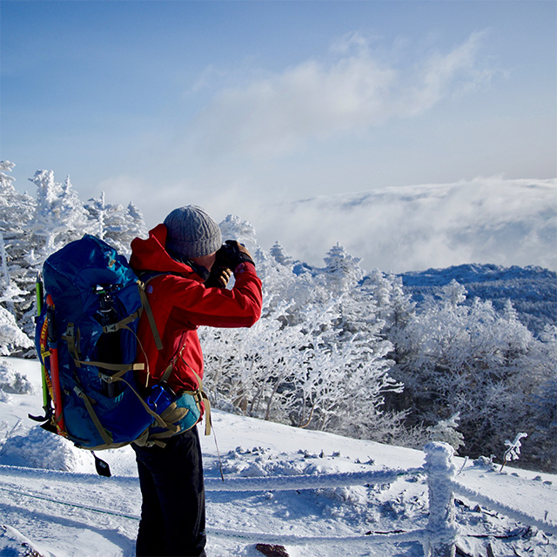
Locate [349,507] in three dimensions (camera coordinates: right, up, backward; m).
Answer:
(0.62, -1.99, -3.54)

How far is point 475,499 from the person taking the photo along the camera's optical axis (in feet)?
7.72

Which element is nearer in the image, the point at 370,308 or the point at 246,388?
the point at 246,388

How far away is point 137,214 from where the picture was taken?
98.4 feet

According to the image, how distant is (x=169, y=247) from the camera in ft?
7.52

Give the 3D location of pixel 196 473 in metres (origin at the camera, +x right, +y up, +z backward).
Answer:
(-0.46, -1.09, -2.28)

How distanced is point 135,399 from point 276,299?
2747 centimetres

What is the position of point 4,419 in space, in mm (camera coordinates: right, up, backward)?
(-3882, -1993, -5781)

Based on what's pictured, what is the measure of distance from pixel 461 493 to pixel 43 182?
61.5 feet

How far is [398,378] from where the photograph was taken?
88.5ft

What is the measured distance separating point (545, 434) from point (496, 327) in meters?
8.58

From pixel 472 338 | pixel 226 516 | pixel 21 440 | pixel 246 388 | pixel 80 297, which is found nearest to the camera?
pixel 80 297

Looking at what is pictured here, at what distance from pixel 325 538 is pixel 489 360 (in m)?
28.2

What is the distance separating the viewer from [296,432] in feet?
24.8

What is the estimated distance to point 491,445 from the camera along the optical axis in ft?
73.6

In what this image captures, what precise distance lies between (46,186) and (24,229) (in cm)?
225

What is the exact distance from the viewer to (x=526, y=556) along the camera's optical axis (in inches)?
117

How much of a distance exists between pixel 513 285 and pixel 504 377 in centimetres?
5517

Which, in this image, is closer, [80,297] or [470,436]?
[80,297]

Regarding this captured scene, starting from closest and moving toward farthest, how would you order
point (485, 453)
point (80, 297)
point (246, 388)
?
point (80, 297)
point (246, 388)
point (485, 453)

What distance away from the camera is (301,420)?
576 inches

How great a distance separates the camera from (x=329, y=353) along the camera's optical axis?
15.0 meters

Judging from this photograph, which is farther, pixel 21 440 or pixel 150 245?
pixel 21 440
